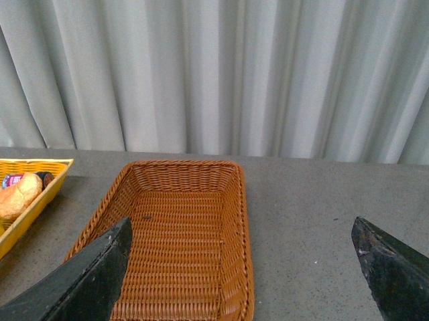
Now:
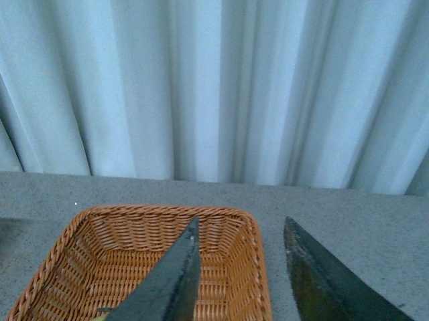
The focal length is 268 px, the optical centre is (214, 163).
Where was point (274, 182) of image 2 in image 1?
[260, 154]
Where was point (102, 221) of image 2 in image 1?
[141, 170]
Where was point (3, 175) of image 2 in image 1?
[62, 151]
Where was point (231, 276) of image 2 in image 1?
[225, 202]
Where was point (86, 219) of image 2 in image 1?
[131, 168]
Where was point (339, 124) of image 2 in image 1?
[305, 109]
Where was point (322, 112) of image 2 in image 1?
[293, 100]
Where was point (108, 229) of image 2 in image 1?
[145, 176]
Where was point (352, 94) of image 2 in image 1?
[312, 86]
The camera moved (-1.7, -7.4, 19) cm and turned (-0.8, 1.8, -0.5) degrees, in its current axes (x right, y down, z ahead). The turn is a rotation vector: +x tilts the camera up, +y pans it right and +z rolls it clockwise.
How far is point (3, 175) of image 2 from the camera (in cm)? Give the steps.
Same point in image 1: (62, 151)
Lens distortion: small
Without the rotation = (62, 151) rotated by (0.8, -1.8, 0.5) degrees = (51, 146)
Shift in x = 51 - 3 = 48 px
Pixels from centre = 51 - 214 = -163 px
Depth = (focal length * move right - pixels from centre * move ahead) / shift = (268 * (-1.7) - (-163) * 19) / 48 = (-455.6 - (-3097)) / 48 = 2641.4 / 48 = 55.0 cm
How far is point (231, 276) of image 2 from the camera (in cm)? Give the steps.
Same point in image 1: (225, 202)
Lens distortion: small
Without the rotation = (225, 202) rotated by (0.8, -1.8, 0.5) degrees = (216, 198)
Shift in y = 198 - 276 = -78 px
Pixels from centre = 198 - 163 = 35 px
Depth = (focal length * move down - pixels from centre * move ahead) / shift = (268 * (-7.4) - 35 * 19) / (-78) = (-1983.2 - 665) / (-78) = -2648.2 / (-78) = 34.0 cm
